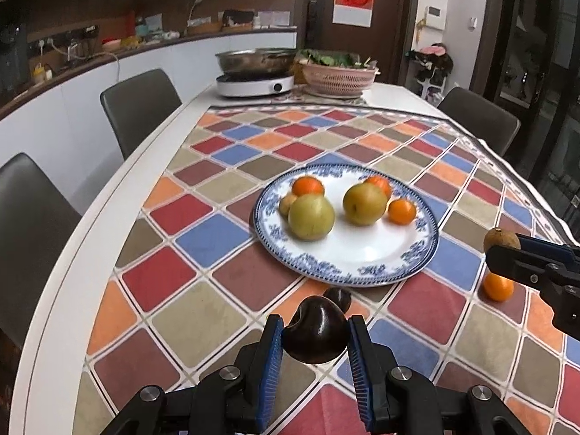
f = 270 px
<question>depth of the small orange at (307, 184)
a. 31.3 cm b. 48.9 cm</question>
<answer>a. 31.3 cm</answer>
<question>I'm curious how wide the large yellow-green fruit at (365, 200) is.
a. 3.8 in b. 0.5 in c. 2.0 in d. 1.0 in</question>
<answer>c. 2.0 in</answer>
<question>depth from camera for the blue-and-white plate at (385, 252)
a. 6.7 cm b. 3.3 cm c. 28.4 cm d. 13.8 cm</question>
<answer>c. 28.4 cm</answer>
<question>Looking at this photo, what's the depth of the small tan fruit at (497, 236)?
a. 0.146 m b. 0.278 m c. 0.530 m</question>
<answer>a. 0.146 m</answer>
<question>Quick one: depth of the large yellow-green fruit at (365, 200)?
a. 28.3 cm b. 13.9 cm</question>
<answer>a. 28.3 cm</answer>
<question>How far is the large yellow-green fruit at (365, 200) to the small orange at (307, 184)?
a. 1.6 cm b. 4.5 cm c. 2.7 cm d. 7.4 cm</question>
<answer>d. 7.4 cm</answer>
